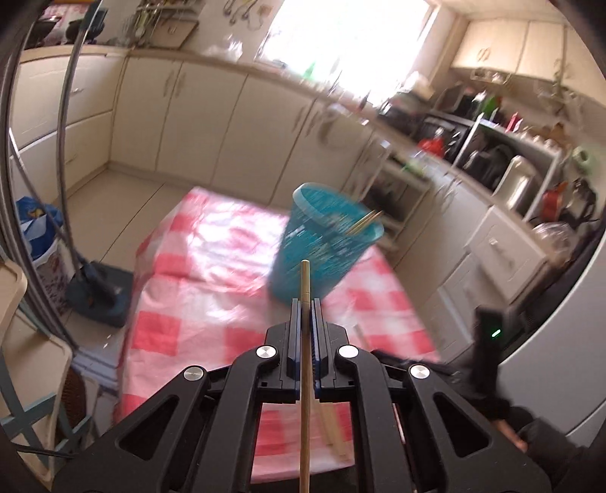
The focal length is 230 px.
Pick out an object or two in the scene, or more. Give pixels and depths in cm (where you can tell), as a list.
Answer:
- red-and-white checked table (212, 273): 33.2 cm
- wooden chopstick (305, 280)
- teal perforated holder cup (322, 238): 27.7 cm
- cluttered counter (492, 151)

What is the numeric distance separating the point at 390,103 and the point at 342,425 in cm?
174.1

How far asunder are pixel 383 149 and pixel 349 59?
1.012m

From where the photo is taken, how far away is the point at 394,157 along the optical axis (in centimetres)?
111.2

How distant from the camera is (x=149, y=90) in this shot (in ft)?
2.759

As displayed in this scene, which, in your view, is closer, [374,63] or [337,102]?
[337,102]

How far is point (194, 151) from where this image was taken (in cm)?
111.6

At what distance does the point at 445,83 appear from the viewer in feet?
4.278

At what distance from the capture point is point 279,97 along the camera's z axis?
100.5 centimetres

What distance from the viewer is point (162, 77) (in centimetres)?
81.5

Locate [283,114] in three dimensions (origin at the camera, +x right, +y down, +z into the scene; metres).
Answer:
(-0.094, -0.677, 1.063)

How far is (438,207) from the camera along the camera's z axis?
106.9cm

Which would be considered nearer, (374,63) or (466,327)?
(466,327)

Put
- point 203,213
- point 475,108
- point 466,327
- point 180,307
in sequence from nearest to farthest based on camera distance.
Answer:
point 180,307, point 203,213, point 466,327, point 475,108

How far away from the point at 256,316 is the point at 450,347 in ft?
3.010

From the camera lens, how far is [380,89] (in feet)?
4.882

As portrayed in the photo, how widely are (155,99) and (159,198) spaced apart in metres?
0.562

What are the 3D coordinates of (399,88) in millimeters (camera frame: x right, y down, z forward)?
(729, -1182, 1337)
